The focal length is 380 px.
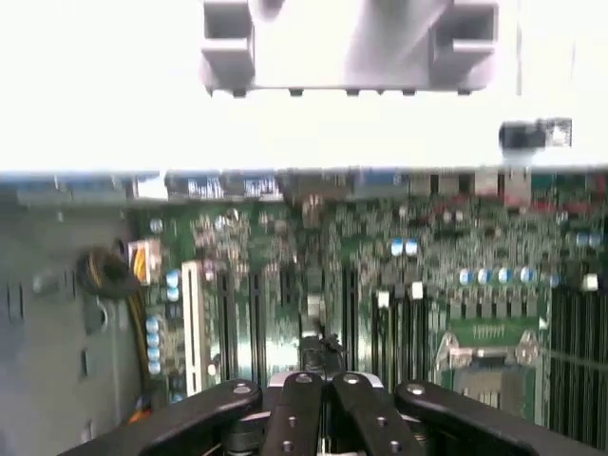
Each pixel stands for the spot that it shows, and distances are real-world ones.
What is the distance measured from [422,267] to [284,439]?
19.3cm

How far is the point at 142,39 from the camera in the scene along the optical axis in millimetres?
254

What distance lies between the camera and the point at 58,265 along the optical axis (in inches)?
6.69

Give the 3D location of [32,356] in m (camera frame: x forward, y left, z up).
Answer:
(0.153, 0.112, -0.051)

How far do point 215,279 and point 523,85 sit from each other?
256 mm

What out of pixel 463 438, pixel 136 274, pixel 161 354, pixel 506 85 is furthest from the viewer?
pixel 506 85

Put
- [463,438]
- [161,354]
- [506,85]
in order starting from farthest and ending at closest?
[506,85]
[161,354]
[463,438]

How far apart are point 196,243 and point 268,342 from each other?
81mm

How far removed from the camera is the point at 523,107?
9.7 centimetres

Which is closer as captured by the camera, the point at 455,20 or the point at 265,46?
the point at 455,20

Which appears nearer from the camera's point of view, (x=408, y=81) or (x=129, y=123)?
(x=129, y=123)

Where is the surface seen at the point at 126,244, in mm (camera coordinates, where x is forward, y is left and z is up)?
(234, 111, -8)

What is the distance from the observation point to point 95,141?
0.093 m

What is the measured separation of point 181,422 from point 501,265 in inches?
9.16

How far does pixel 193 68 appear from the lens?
0.843ft

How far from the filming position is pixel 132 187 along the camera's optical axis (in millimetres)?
136

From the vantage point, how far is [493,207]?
248mm

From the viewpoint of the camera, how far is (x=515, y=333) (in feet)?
0.832

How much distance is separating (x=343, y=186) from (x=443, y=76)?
17.1 centimetres

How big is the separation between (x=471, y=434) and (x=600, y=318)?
0.772 ft

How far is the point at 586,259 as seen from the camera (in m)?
0.251

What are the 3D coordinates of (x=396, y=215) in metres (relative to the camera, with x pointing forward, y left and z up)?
(0.246, -0.061, 0.011)
